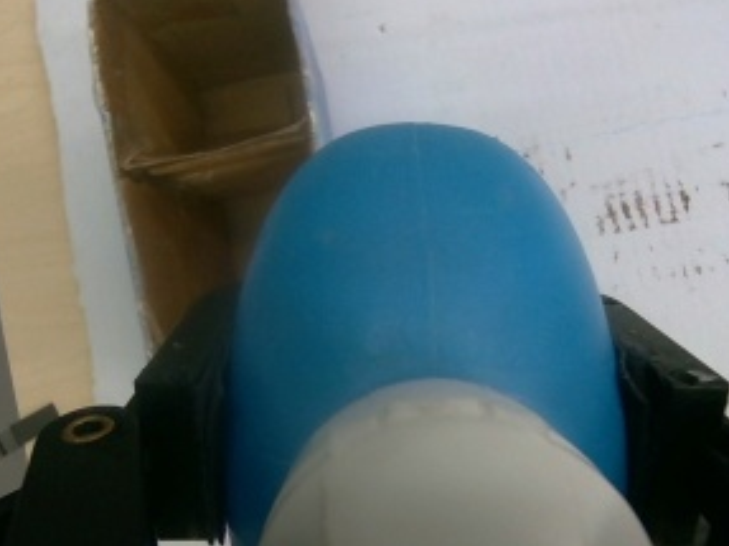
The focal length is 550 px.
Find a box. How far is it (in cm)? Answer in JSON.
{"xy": [209, 82], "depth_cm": 41.8}
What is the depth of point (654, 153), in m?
0.419
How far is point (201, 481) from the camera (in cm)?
7.5
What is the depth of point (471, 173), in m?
0.088
